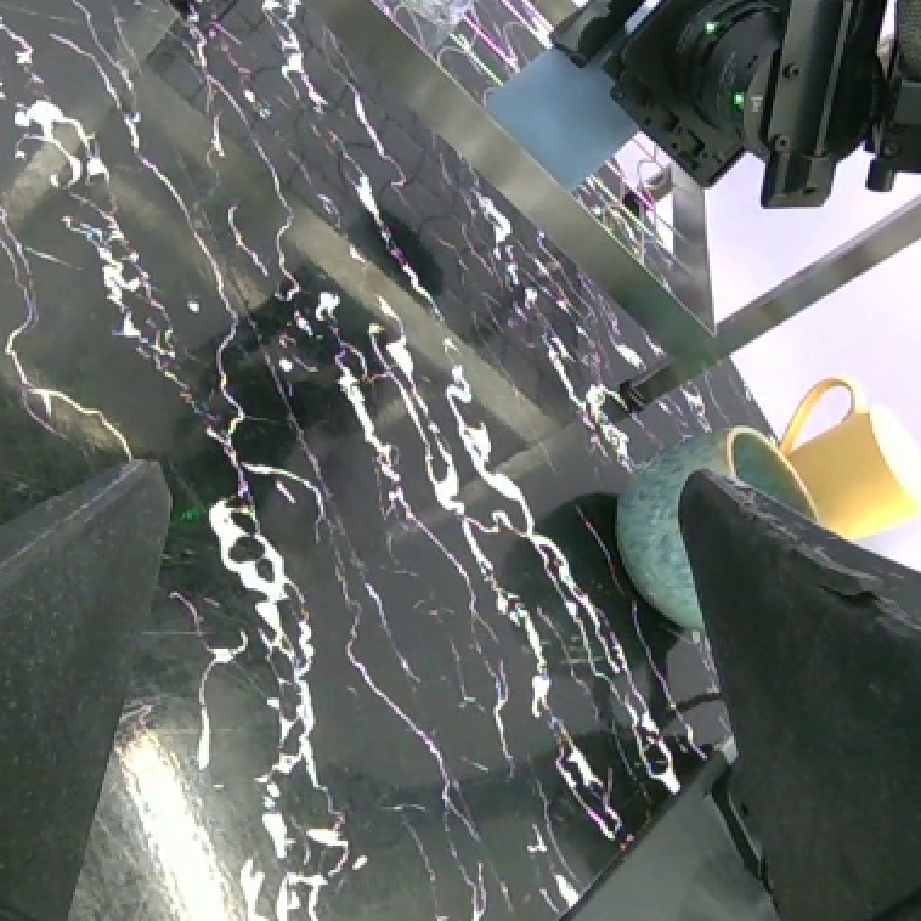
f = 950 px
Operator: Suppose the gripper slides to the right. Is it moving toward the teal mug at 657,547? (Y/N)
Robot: Y.
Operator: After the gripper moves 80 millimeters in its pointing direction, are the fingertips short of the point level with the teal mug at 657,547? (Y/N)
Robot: Y.
